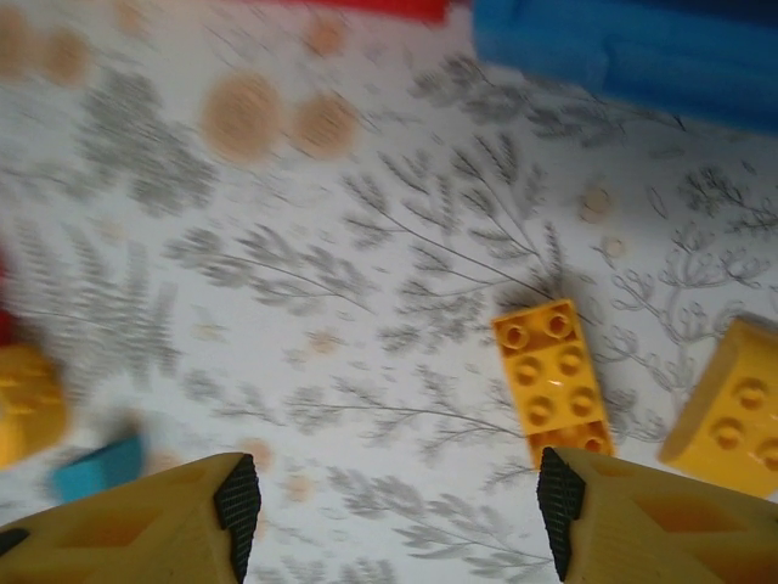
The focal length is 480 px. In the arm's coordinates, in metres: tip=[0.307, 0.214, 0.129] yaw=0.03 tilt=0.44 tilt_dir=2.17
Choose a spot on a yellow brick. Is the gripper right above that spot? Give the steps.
Yellow brick: pixel (551, 378)
Spot straight below the gripper: (461, 354)
Error right in the image: about 0.036 m
Error up in the image: about -0.004 m
Image right, in the arm's axes = (cos(yaw), sin(yaw)) = (cos(0.03), sin(0.03)) = (1.000, 0.030)
Image up, in the arm's axes = (-sin(yaw), cos(yaw)) = (-0.030, 1.000)
Move = error right * image right + error up * image up = 0.036 * (1.000, 0.030) + (-0.004) * (-0.030, 1.000) = (0.036, -0.003) m
New position = tip + move = (0.307, 0.214) + (0.036, -0.003) = (0.343, 0.211) m
Length of the move = sqrt(0.036^2 + (-0.003)^2) = 0.036 m
Lined up (within 0.02 m)? 0.036 >= 0.02, so no
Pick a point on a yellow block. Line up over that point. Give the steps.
Yellow block: pixel (729, 408)
Spot straight below the gripper: (461, 354)
Error right in the image: about 0.097 m
Error up in the image: about -0.013 m
Image right, in the arm's axes = (cos(yaw), sin(yaw)) = (cos(0.03), sin(0.03)) = (1.000, 0.030)
Image up, in the arm's axes = (-sin(yaw), cos(yaw)) = (-0.030, 1.000)
Move = error right * image right + error up * image up = 0.097 * (1.000, 0.030) + (-0.013) * (-0.030, 1.000) = (0.097, -0.010) m
New position = tip + move = (0.307, 0.214) + (0.097, -0.010) = (0.404, 0.204) m
Length of the move = sqrt(0.097^2 + (-0.010)^2) = 0.098 m
Lined up already (within 0.02 m)? 0.098 >= 0.02, so no
